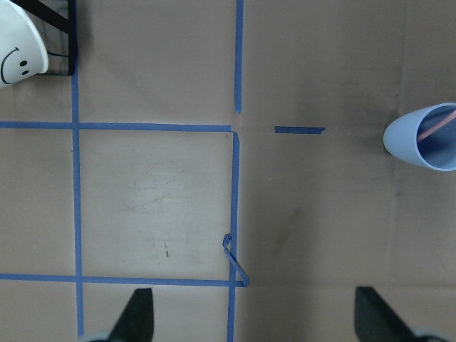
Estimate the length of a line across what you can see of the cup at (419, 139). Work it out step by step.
Real size ~ 6.7 cm
Edges: (419, 110), (419, 166)
Size in pixels = 166 - 110 = 56 px
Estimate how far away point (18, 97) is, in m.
0.487
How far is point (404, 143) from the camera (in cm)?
40.5
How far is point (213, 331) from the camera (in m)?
0.523
